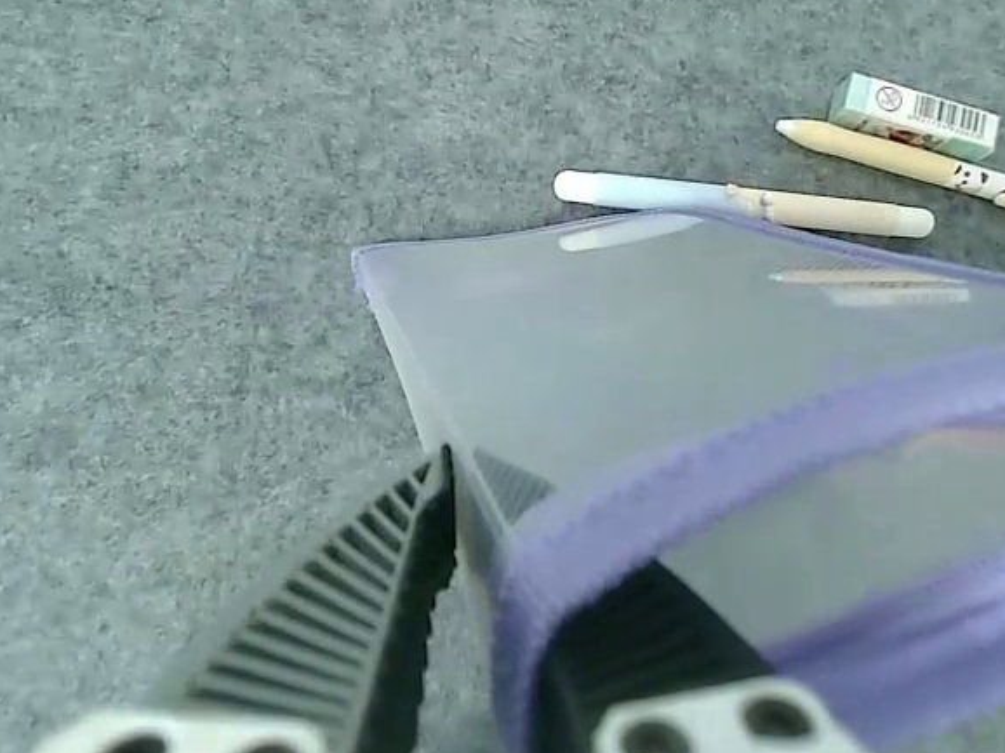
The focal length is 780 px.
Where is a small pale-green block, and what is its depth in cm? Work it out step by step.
Position in the image: (915, 117)
Edges: (836, 95), (995, 140)
Apparent span = sqrt((995 - 836)^2 + (140 - 95)^2) = 165 px
Physical span ≈ 6.1 cm
Distance from the camera = focal length * physical span / apparent span = 780 * 6.1 / 165 = 28.8 cm
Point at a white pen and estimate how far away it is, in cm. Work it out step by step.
Position in the image: (741, 204)
Edges: (553, 183), (933, 225)
Apparent span = sqrt((933 - 553)^2 + (225 - 183)^2) = 382 px
Physical span ≈ 14.4 cm
Distance from the camera = focal length * physical span / apparent span = 780 * 14.4 / 382 = 29.4 cm
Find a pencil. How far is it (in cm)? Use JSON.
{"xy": [932, 176], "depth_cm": 29.9}
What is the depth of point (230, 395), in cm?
27.1
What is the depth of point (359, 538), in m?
0.106
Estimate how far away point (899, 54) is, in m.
0.314
